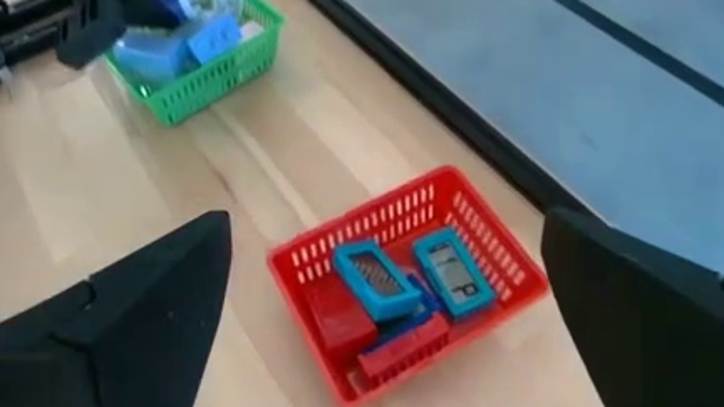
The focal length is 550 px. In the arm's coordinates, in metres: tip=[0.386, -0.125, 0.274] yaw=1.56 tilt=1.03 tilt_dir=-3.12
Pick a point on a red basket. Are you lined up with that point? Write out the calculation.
Red basket: at (436, 201)
Going straight down, the gripper lands: below the image
Offset right in the image ~ 0.048 m
Offset up in the image ~ 0.168 m
Image right, in the arm's axes = (cos(yaw), sin(yaw)) = (cos(1.56), sin(1.56)) = (0.011, 1.000)
Image up, in the arm's axes = (-sin(yaw), cos(yaw)) = (-1.000, 0.011)
Move = offset right * image right + offset up * image up = 0.048 * (0.011, 1.000) + 0.168 * (-1.000, 0.011) = (-0.167, 0.050) m
Target = tip + move = (0.386, -0.125) + (-0.167, 0.050) = (0.219, -0.075) m
Length of the move = sqrt((-0.167)**2 + 0.050**2) = 0.174 m
Lined up (within 0.02 m)? 0.174 >= 0.02, so no
